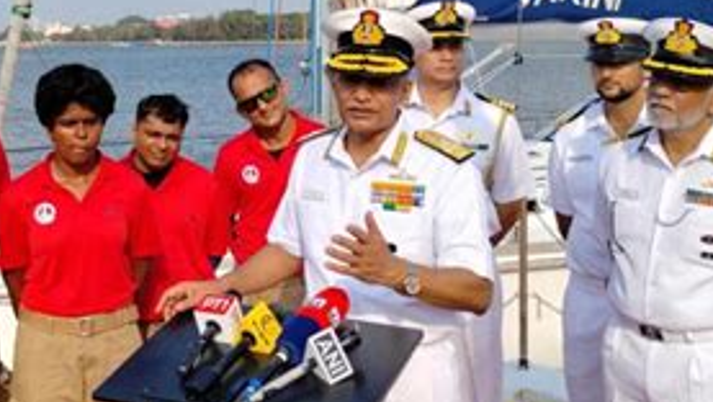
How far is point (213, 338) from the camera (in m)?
1.927
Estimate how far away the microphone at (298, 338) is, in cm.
184.9
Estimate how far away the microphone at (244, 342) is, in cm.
184.7
